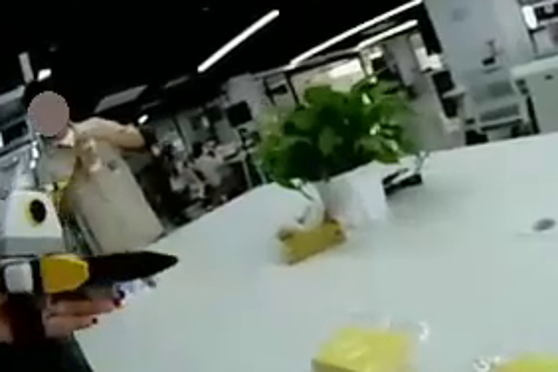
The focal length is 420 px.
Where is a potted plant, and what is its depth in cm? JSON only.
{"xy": [329, 143], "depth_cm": 81.0}
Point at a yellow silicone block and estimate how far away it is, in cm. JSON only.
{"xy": [359, 367], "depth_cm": 39.2}
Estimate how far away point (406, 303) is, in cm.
55.5
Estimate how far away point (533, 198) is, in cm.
71.1
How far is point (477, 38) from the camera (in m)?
4.99
